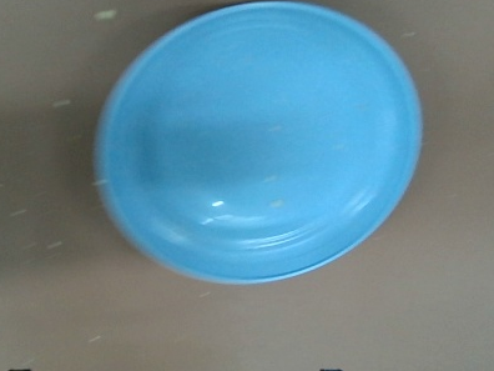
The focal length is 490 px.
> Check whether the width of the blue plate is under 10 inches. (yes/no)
Yes
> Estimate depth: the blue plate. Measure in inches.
12.5 inches
